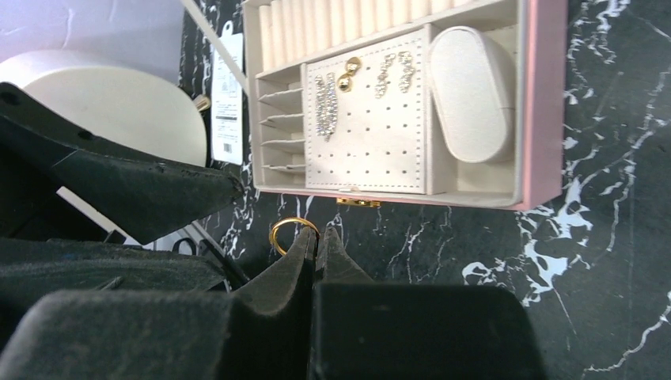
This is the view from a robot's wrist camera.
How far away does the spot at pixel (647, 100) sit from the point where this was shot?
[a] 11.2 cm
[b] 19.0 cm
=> b
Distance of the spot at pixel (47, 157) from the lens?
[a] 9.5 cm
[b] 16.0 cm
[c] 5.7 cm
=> b
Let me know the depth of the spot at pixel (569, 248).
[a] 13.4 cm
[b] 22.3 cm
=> b
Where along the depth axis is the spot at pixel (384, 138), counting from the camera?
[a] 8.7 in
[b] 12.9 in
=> a
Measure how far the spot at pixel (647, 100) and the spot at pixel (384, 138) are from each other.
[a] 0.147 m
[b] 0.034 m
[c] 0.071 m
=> a
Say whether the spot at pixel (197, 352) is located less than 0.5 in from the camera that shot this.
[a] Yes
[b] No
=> b
